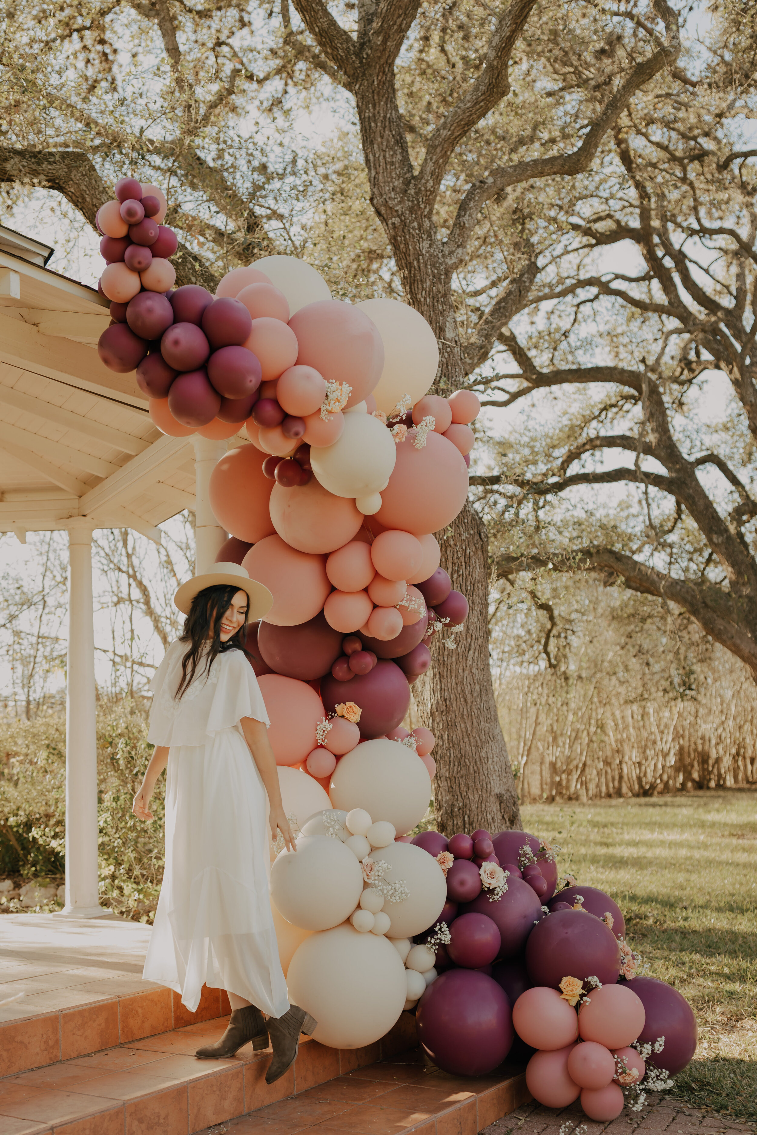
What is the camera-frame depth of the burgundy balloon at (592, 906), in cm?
399.4
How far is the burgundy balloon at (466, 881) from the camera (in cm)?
369.5
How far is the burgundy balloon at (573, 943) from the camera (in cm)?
349.2
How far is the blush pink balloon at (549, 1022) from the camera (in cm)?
337.9
